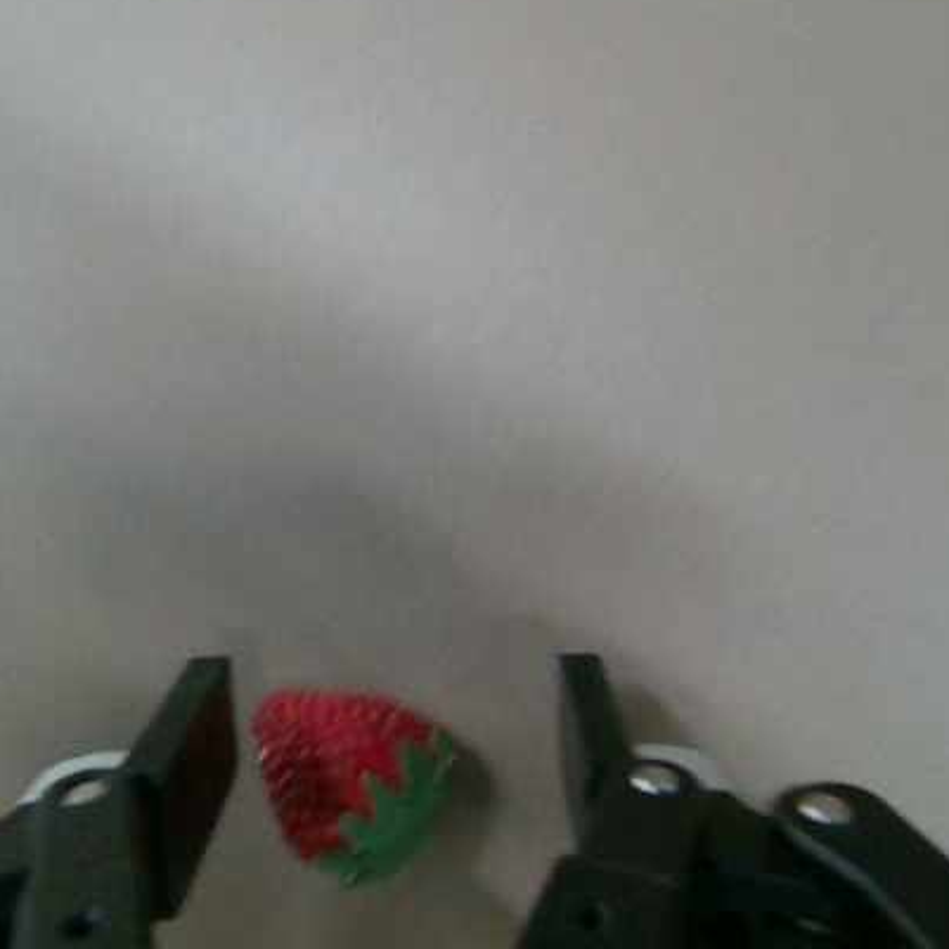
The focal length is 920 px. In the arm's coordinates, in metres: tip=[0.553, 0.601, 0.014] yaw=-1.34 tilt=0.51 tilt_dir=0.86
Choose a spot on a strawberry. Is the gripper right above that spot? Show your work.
Strawberry: at (353, 765)
Where the gripper would land: (405, 716)
Error right in the image ≈ -0.007 m
Error up in the image ≈ -0.008 m
Image right, in the arm's axes = (cos(yaw), sin(yaw)) = (cos(-1.34), sin(-1.34)) = (0.229, -0.973)
Image up, in the arm's axes = (-sin(yaw), cos(yaw)) = (0.973, 0.229)
Move = error right · image right + error up · image up = -0.007 · (0.229, -0.973) + (-0.008) · (0.973, 0.229) = (-0.009, 0.005) m
New position = tip + move = (0.553, 0.601) + (-0.009, 0.005) = (0.544, 0.606) m
Distance to move = √((-0.009)² + 0.005²) = 0.010 m
Lined up (within 0.02 m)? 0.010 < 0.02, so yes
